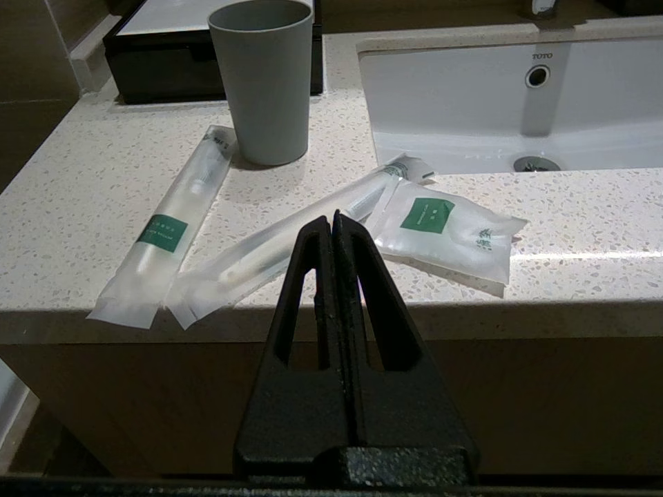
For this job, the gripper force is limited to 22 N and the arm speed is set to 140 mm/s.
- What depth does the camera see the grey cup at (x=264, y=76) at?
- roughly 31.2cm
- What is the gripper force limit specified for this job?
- The limit is 22 N.
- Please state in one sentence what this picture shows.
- A black gripper is positioned in front of a speckled bathroom counter that holds a grey cup, several translucent packets with green labels, and a white sink.
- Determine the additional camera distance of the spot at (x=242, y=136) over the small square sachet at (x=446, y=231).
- roughly 7.3cm
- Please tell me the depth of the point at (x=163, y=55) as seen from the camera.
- roughly 42.5cm
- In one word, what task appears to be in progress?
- Tidying
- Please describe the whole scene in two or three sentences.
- A pale speckled countertop holds a grey cup, two long translucent packets and a shorter, wider packet, all with green markings. A white sink is set into the counter on the right, and a dark box-like object with a light top stands behind the cup. The closed black jaws of a gripper extend into view from the bottom.
